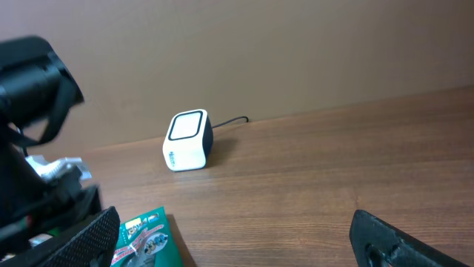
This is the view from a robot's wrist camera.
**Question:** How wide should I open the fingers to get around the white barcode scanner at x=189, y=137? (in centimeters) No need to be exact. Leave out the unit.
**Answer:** 10

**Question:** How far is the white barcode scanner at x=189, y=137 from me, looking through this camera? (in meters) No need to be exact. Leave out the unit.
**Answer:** 0.49

